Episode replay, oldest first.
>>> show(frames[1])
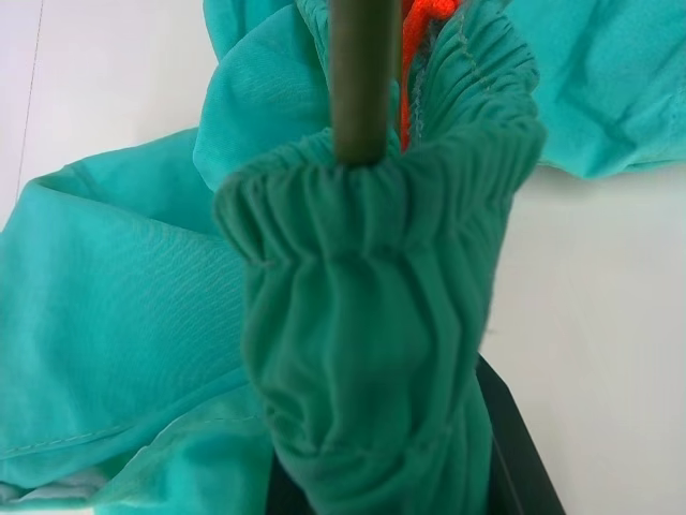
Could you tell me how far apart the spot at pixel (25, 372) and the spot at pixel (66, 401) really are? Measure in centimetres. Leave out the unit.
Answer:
1.8
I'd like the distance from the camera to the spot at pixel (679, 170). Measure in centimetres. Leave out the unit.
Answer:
12.3
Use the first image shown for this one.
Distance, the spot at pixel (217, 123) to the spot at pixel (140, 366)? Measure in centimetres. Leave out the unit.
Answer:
7.7
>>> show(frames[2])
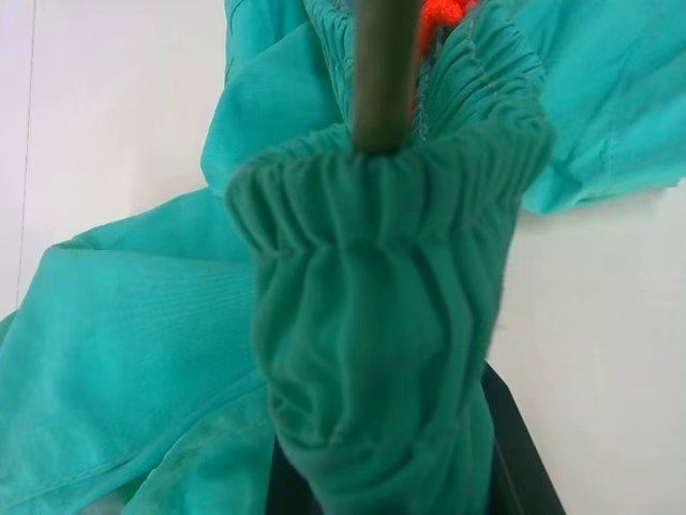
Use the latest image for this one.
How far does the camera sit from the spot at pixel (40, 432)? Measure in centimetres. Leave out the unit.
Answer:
12.9
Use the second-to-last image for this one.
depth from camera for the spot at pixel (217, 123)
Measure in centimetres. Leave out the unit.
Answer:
11.8
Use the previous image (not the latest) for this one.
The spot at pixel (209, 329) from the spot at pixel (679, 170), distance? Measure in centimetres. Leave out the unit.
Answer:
14.8
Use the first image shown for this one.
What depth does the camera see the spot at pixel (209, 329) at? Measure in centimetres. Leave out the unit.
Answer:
12.7
